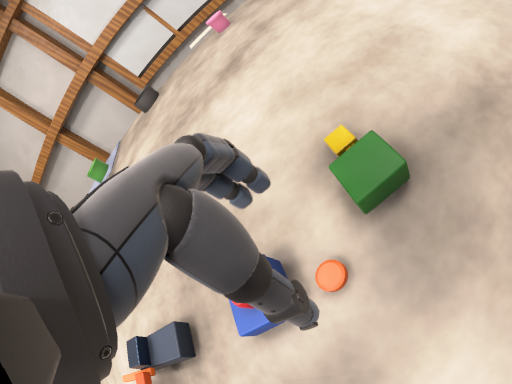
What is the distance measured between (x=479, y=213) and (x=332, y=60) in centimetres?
29.2

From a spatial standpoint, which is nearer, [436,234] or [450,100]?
[436,234]

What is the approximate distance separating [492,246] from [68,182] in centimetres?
286.0

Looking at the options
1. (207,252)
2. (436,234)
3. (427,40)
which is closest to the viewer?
(207,252)

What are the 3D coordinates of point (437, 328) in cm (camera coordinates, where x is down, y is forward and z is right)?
(9.9, 11.9, 13.1)

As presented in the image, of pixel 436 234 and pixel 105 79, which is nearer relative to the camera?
pixel 436 234

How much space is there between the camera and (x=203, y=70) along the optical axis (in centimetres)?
71.5

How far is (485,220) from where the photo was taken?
124mm

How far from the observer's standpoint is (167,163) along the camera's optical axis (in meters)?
0.082

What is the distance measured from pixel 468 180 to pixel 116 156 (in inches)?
52.82

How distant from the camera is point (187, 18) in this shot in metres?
1.395

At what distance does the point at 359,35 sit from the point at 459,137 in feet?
0.802

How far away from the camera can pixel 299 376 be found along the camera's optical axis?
16.7cm

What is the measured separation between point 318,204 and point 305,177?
0.128ft

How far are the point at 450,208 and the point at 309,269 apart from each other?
0.449 feet

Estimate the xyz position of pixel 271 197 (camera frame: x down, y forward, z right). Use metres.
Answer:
(0.006, 0.282, 0.018)

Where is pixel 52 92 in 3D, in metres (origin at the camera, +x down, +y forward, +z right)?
(-0.841, 1.394, -1.720)

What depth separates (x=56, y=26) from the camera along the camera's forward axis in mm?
1026

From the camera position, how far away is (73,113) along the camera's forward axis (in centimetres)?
160.0

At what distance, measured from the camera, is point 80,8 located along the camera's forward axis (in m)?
1.029

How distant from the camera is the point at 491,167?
13.1 cm

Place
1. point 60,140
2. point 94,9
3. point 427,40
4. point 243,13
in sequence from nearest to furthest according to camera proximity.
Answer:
point 427,40 < point 243,13 < point 94,9 < point 60,140
